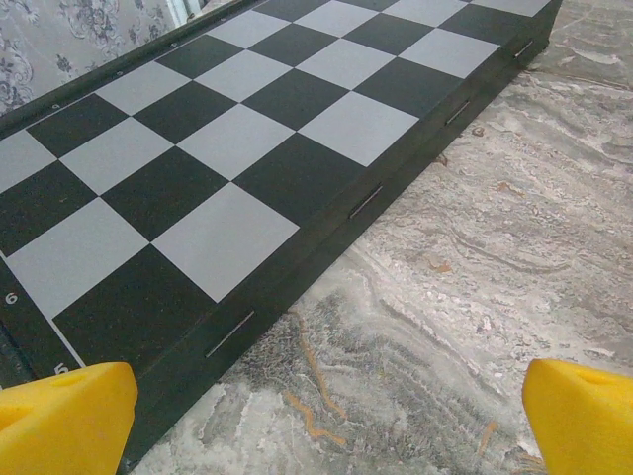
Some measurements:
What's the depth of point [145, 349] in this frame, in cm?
~12.0 centimeters
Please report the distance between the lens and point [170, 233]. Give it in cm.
~14.8 centimeters
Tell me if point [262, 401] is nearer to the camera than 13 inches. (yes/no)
yes
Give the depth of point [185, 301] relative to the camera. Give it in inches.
~5.1 inches
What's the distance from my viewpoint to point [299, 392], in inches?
~5.8 inches
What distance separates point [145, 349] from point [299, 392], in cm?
~5.8 centimeters
